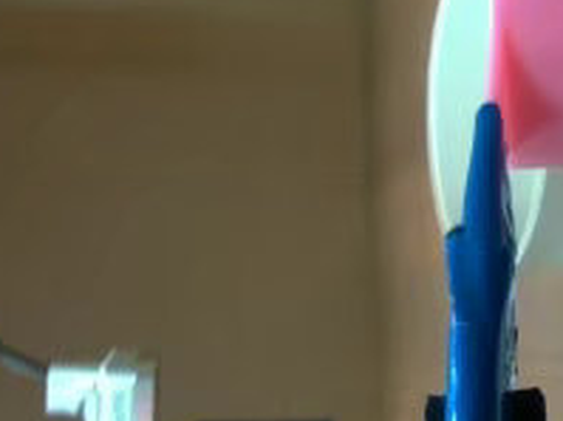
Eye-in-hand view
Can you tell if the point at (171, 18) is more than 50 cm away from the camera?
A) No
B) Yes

B

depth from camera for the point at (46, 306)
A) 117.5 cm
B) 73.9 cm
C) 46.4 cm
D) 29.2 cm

A

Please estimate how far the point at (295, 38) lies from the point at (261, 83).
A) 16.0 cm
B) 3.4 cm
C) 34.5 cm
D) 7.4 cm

D

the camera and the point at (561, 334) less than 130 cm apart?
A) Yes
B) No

A

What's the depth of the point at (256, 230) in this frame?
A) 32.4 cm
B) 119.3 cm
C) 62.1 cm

B

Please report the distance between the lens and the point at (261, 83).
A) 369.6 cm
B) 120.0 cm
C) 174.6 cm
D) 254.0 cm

B

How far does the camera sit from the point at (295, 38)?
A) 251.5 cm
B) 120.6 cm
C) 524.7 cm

B

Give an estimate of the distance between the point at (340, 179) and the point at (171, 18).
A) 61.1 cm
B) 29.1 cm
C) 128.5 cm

B

